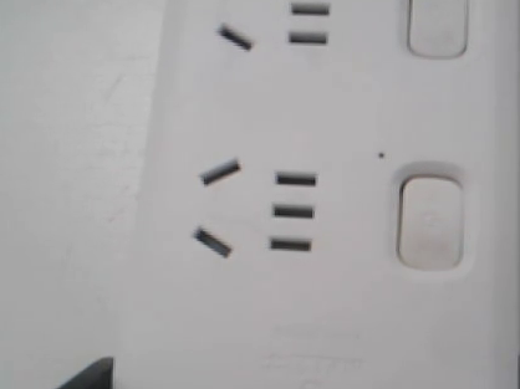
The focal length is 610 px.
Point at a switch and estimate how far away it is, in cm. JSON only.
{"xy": [432, 203], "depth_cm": 11.2}
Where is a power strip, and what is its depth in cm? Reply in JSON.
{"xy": [319, 356], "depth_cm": 10.3}
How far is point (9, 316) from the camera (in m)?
0.140
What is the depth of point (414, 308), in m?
0.105
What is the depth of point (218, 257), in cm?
10.8
